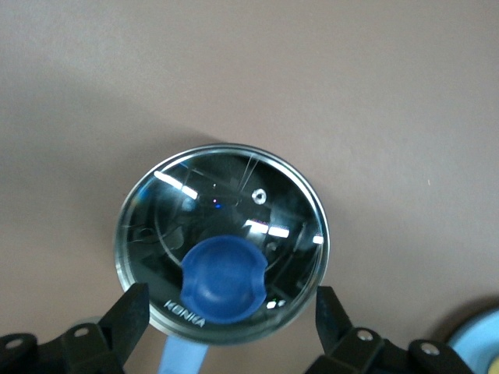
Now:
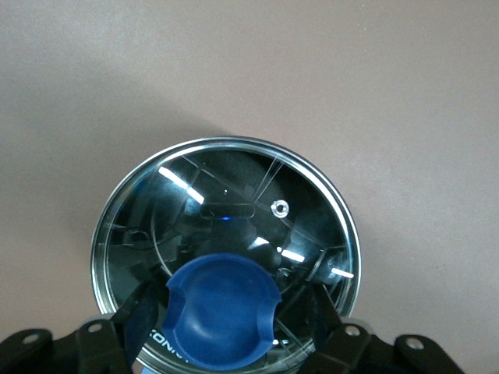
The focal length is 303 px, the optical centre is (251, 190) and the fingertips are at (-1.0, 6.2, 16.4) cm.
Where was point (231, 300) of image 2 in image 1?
[230, 270]
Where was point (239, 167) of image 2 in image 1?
[223, 164]
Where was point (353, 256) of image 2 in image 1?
[322, 227]
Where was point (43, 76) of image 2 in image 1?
[42, 107]
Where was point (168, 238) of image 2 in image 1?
[171, 230]
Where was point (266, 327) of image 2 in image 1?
[259, 286]
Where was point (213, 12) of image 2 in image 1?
[183, 35]
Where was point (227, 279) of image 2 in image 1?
[225, 255]
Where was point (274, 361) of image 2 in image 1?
[274, 320]
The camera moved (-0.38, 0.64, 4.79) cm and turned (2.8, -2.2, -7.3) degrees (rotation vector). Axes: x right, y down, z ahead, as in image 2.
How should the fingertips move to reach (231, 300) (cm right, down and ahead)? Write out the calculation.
Match in image 1: (230, 270)
Lens distortion: small
Corrected for the turn = (230, 270) rotated by (-2.8, 2.2, 7.3) degrees = (230, 283)
Disparity in y = 283 - 300 = -17 px
Pixels from centre = 283 - 190 = 93 px
Depth = (focal length · move down - pixels from centre · move ahead) / disparity = (303 · 0.64 - 93 · 4.79) / (-17) = (193.92 - 445.47) / (-17) = -251.55 / (-17) = 14.8 cm
Right of the camera = (x - centre x) · depth / focal length = (231 - 251) · 14.8 / 303 = -1.0 cm
Down from the camera = (y - centre y) · depth / focal length = (300 - 190) · 14.8 / 303 = 5.4 cm
From the fingertips = (right, down, depth) - fingertips = (-1.0, 5.4, 14.8) - (-1.0, 6.2, 16.4) = (0.0, -0.8, -1.6) cm
Between the fingers? yes
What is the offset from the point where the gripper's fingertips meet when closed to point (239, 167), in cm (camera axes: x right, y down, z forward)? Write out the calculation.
Match in image 1: (223, 164)
Lens distortion: small
Corrected for the turn = (223, 164) rotated by (-2.8, 2.2, 7.3) degrees = (237, 176)
Disparity in y = 176 - 167 = 9 px, too small to triangulate
Depth ≈ 21.5 cm
Right of the camera = (x - centre x) · depth / focal length = (239 - 251) · 21.5 / 303 = -0.9 cm
Down from the camera = (y - centre y) · depth / focal length = (167 - 190) · 21.5 / 303 = -1.6 cm
From the fingertips = (right, down, depth) - fingertips = (-0.9, -1.6, 21.5) - (-1.0, 6.2, 16.4) = (0.1, -7.8, 5.1) cm
Between the fingers? no
